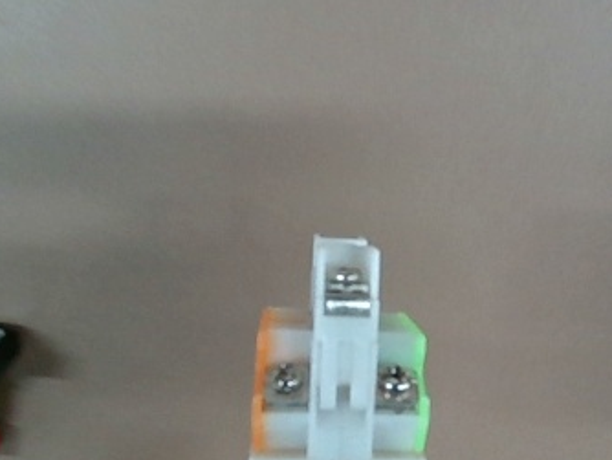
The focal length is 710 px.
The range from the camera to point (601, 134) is 25.5 centimeters.
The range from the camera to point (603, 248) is 26.4 centimeters.
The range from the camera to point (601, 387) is 27.7 centimeters.
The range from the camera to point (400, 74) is 26.2 centimeters.
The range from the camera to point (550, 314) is 27.3 centimeters.
